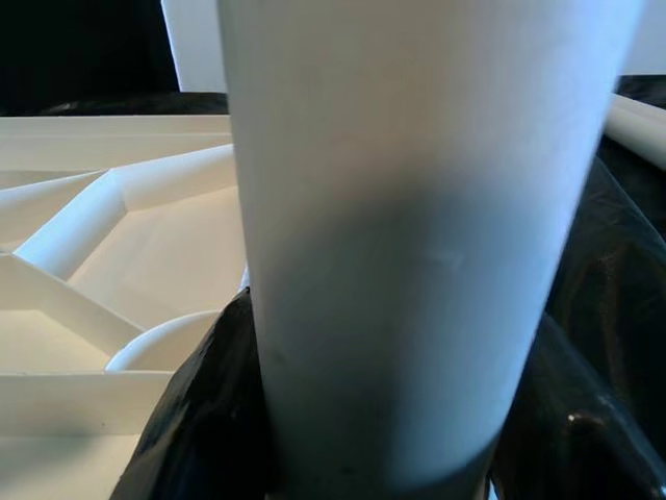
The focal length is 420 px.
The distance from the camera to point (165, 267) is 23.6 cm.
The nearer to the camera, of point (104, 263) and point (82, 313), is point (82, 313).
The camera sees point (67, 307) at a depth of 20.3 cm.
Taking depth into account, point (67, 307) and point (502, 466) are 20.9 cm apart.
